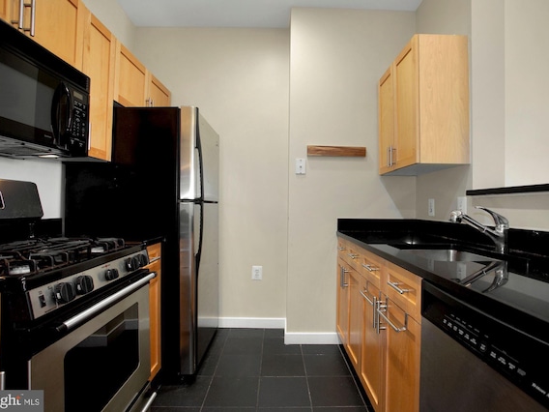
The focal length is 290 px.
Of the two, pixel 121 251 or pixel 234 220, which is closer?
pixel 121 251

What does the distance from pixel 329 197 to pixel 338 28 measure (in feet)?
4.58

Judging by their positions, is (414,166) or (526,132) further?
(414,166)

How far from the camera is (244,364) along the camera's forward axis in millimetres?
2075

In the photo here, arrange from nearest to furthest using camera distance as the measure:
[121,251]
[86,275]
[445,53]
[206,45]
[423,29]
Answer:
[86,275] < [121,251] < [445,53] < [423,29] < [206,45]

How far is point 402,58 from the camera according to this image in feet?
6.11

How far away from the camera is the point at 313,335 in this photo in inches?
92.5

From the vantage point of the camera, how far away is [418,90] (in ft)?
5.46

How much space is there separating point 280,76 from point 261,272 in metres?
1.82

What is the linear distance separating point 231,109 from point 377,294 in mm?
2070

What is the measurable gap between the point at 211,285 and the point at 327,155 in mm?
1384

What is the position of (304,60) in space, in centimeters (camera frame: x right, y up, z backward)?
(25, 119, -238)

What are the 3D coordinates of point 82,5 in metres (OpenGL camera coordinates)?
(-1.00, 1.05, -1.57)

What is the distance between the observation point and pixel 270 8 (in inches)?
95.2

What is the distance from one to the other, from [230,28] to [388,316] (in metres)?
2.73

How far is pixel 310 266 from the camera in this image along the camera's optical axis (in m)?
2.37

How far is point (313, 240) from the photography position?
2379 mm

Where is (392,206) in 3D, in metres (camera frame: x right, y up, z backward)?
(0.98, 0.00, -2.38)

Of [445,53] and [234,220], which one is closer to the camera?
[445,53]

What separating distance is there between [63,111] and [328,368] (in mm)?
2127

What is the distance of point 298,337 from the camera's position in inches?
92.5

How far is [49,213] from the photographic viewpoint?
182 cm

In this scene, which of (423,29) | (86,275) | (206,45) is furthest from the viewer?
(206,45)
